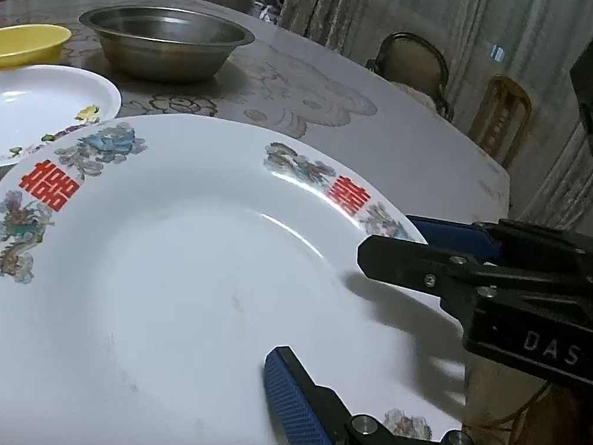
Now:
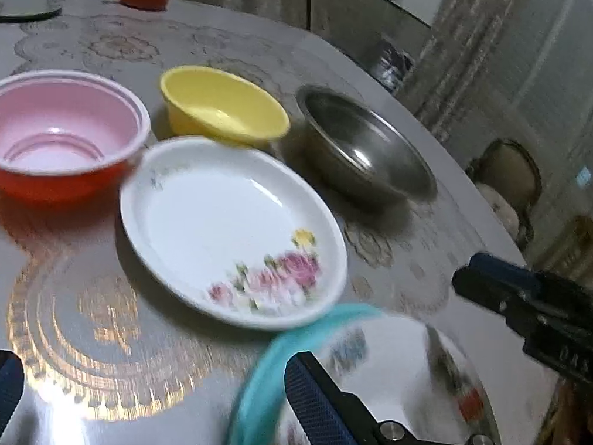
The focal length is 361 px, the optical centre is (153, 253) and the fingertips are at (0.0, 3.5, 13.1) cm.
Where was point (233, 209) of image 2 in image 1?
[16, 114]
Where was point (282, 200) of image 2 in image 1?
[67, 93]
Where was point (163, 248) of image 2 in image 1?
out of view
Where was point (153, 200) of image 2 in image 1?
out of view
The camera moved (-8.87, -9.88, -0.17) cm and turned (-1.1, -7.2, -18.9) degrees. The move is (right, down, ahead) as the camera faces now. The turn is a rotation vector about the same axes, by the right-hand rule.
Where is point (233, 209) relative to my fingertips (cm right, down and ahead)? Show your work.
Match in image 1: (16, 114)
Lens distortion: too large to triangulate
Depth ≈ 24.9 cm
Right of the camera ≈ 5.7 cm
Down from the camera ≈ -3.1 cm
From the fingertips = (right, down, depth) - fingertips = (5.7, -3.1, 24.9) - (0.0, 3.5, 13.1) = (5.7, -6.6, 11.8) cm
Between the fingers? no
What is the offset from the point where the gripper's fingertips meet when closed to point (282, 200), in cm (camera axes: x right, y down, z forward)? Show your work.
Match in image 1: (67, 93)
Lens distortion: too large to triangulate
Depth ≈ 25.7 cm
Right of the camera ≈ 9.7 cm
Down from the camera ≈ -3.9 cm
From the fingertips = (right, down, depth) - fingertips = (9.7, -3.9, 25.7) - (0.0, 3.5, 13.1) = (9.7, -7.4, 12.6) cm
Between the fingers? no
